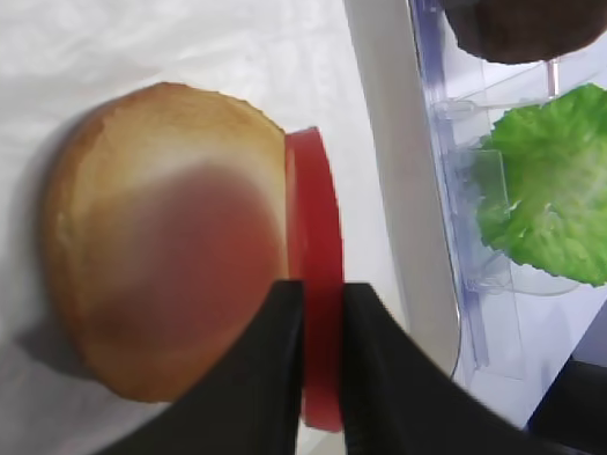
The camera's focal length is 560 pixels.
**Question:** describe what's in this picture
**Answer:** A close-up from above of a round tan bun-like item on a white surface, with a long red strip at its edge, a blurry dark shape at the bottom, and a frilly green leaf-like piece by clear plastic at the right.

**Question:** What's the distance to the point at (x=315, y=232) from the camera position (millimetres)?
**Answer:** 109

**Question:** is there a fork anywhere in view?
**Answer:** no, no fork visible

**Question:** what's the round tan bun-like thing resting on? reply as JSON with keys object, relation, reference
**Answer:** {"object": "round tan bun-like item", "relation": "on", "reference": "white surface"}

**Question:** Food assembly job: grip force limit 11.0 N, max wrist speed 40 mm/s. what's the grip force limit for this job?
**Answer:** 11.0 N

